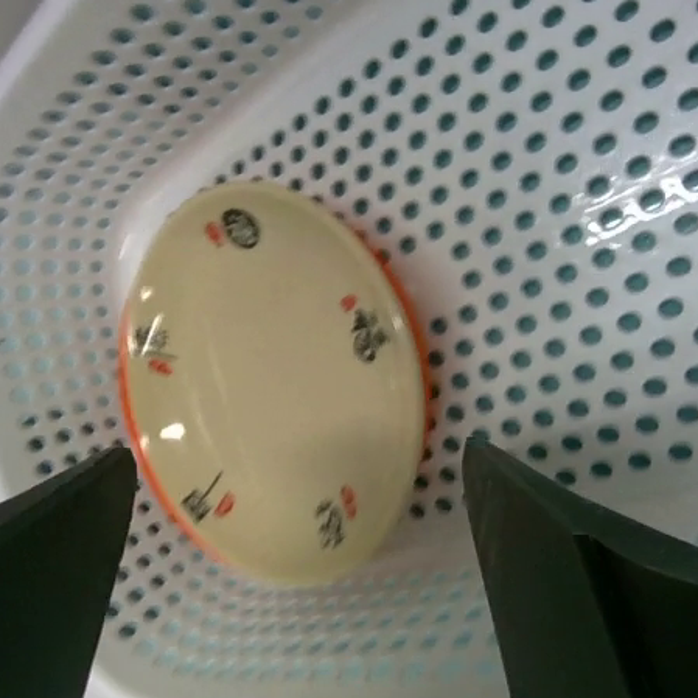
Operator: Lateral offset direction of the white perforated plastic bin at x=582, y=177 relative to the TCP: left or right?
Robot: right
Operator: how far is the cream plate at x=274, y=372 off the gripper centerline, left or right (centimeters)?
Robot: 1.3 to the left
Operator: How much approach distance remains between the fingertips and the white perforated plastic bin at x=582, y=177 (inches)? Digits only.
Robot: 3.5
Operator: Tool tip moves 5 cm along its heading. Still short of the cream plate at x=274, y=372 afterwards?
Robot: yep
